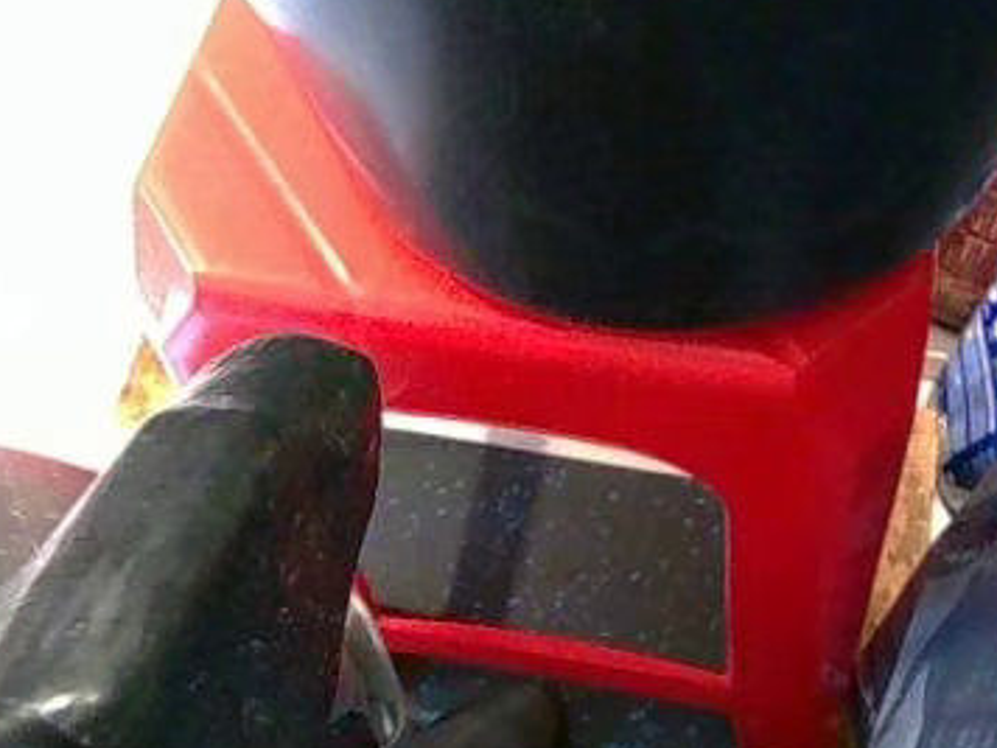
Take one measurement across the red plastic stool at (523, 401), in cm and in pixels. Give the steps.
True span ≈ 29.4 cm
Edges: (138, 253), (880, 540)
Apparent span = √((880 - 138)² + (540 - 253)²) = 796 px
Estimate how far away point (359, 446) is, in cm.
8.9
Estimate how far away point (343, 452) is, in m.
0.085
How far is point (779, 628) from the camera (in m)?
0.499
